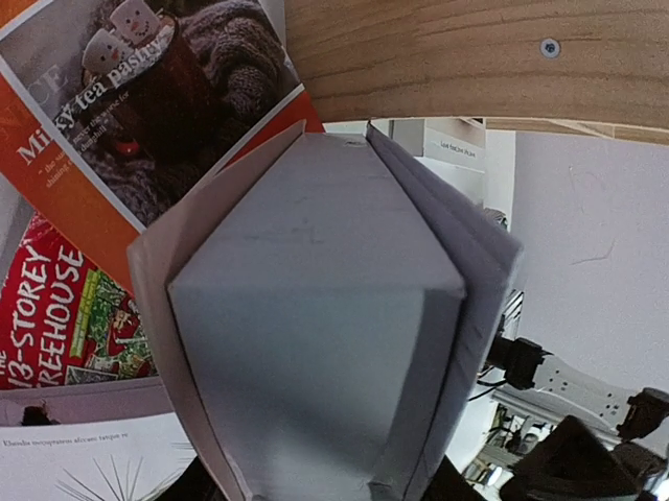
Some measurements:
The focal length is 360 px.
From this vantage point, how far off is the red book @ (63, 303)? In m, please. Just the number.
0.178
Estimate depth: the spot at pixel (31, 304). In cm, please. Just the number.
16.3
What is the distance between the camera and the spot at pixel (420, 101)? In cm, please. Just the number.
19.4
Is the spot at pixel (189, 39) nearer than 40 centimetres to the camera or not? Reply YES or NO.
YES
